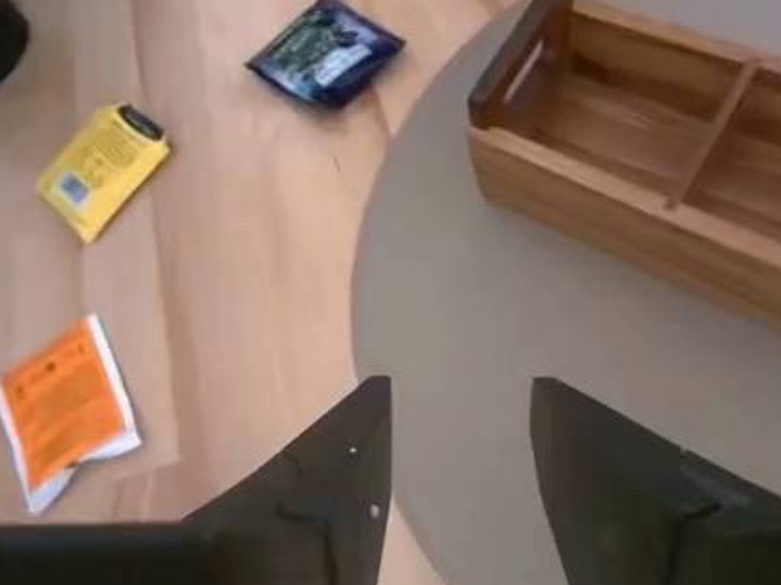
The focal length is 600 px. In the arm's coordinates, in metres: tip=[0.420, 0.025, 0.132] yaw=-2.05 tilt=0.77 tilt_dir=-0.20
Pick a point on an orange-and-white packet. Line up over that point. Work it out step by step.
Orange-and-white packet: at (63, 406)
Spot straight below the gripper: (530, 474)
Gap right in the picture ≈ -0.226 m
Gap up in the picture ≈ 0.036 m
Picture right, in the arm's axes = (cos(yaw), sin(yaw)) = (cos(-2.05), sin(-2.05)) = (-0.461, -0.887)
Picture up, in the arm's axes = (-sin(yaw), cos(yaw)) = (0.887, -0.461)
Move = gap right × picture right + gap up × picture up = -0.226 × (-0.461, -0.887) + 0.036 × (0.887, -0.461) = (0.136, 0.184) m
Goal = tip + move = (0.420, 0.025) + (0.136, 0.184) = (0.556, 0.209) m
Distance to move = √(0.136² + 0.184²) = 0.229 m
Lined up before moving (within 0.02 m)? 0.229 ≥ 0.02, so no
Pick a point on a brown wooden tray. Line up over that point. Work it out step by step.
Brown wooden tray: at (772, 178)
Spot straight below the gripper: (530, 474)
Gap right in the picture ≈ 0.106 m
Gap up in the picture ≈ 0.113 m
Picture right, in the arm's axes = (cos(yaw), sin(yaw)) = (cos(-2.05), sin(-2.05)) = (-0.461, -0.887)
Picture up, in the arm's axes = (-sin(yaw), cos(yaw)) = (0.887, -0.461)
Move = gap right × picture right + gap up × picture up = 0.106 × (-0.461, -0.887) + 0.113 × (0.887, -0.461) = (0.051, -0.146) m
Goal = tip + move = (0.420, 0.025) + (0.051, -0.146) = (0.471, -0.121) m
Distance to move = √(0.051² + (-0.146)²) = 0.155 m
Lined up before moving (within 0.02 m)? 0.155 ≥ 0.02, so no
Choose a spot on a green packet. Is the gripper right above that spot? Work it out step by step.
Green packet: at (325, 59)
Spot straight below the gripper: (530, 474)
Gap right in the picture ≈ -0.095 m
Gap up in the picture ≈ 0.217 m
Picture right, in the arm's axes = (cos(yaw), sin(yaw)) = (cos(-2.05), sin(-2.05)) = (-0.461, -0.887)
Picture up, in the arm's axes = (-sin(yaw), cos(yaw)) = (0.887, -0.461)
Move = gap right × picture right + gap up × picture up = -0.095 × (-0.461, -0.887) + 0.217 × (0.887, -0.461) = (0.236, -0.016) m
Goal = tip + move = (0.420, 0.025) + (0.236, -0.016) = (0.656, 0.009) m
Distance to move = √(0.236² + (-0.016)²) = 0.237 m
Lined up (within 0.02 m)? 0.237 ≥ 0.02, so no
